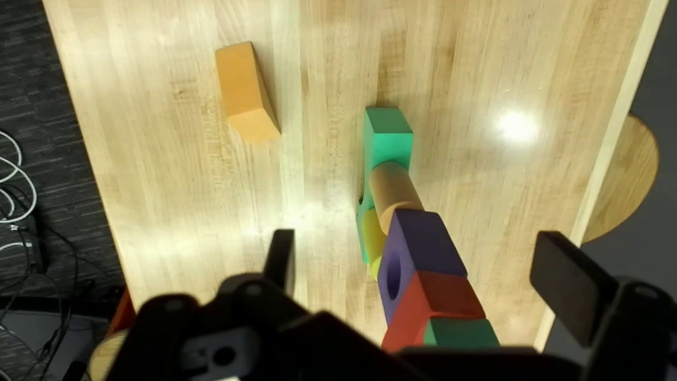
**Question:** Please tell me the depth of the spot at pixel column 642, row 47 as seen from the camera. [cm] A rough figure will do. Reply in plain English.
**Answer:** The spot at pixel column 642, row 47 appears at a camera distance of 48 cm.

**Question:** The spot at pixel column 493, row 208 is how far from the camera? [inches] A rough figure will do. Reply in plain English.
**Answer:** From the lens, the spot at pixel column 493, row 208 is about 22 in away.

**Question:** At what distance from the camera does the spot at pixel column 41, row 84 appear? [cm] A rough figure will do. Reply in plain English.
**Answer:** From the lens, the spot at pixel column 41, row 84 is about 138 cm away.

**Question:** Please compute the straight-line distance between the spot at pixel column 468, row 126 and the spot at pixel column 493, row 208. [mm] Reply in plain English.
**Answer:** Measured point to point, the spot at pixel column 468, row 126 and the spot at pixel column 493, row 208 are 123 mm apart.

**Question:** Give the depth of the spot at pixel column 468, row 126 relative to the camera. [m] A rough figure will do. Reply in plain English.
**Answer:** Seen from the camera, the spot at pixel column 468, row 126 lies at a depth of 0.50 m.

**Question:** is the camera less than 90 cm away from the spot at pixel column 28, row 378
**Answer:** nope

